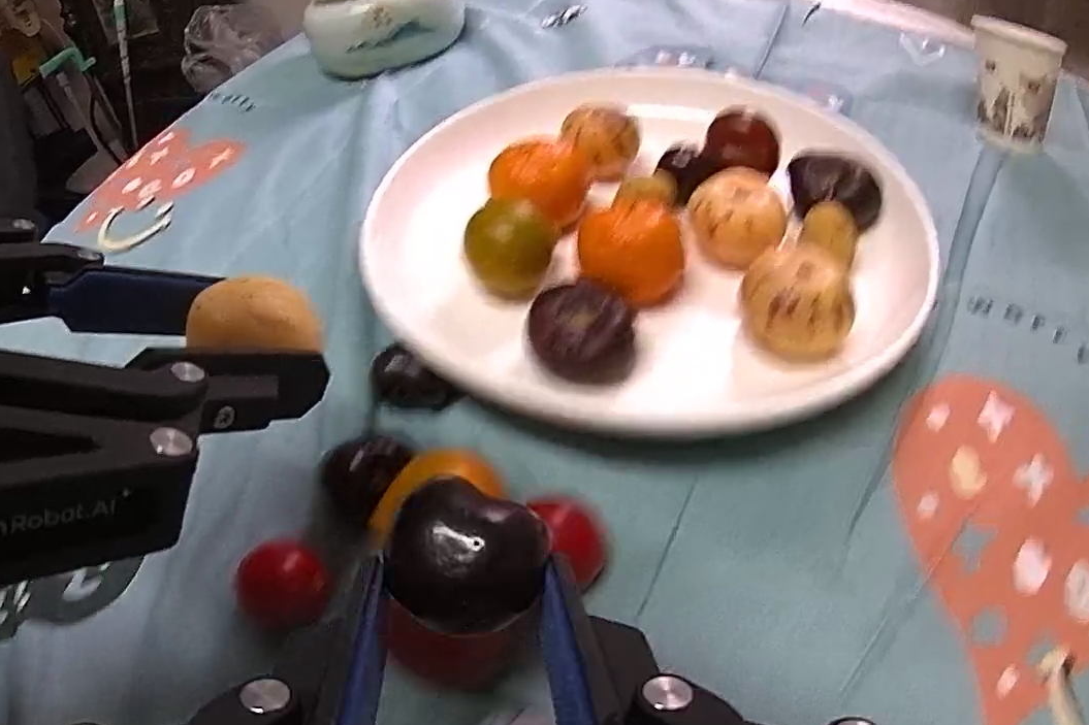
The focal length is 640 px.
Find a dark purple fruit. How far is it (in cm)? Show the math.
Pixel: (582, 334)
Opposite edges: (526, 332), (634, 332)
Apparent size = 634 - 526 = 108 px
Actual size ≈ 3.8 cm
Depth = focal length × actual size / apparent size = 640 × 3.8 / 108 = 22.5 cm
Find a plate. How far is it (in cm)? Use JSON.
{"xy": [703, 381], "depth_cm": 22.2}
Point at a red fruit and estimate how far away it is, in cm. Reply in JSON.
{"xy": [284, 586], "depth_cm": 19.2}
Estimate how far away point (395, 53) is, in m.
0.442
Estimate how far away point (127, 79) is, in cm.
138.1
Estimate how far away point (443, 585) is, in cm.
11.2
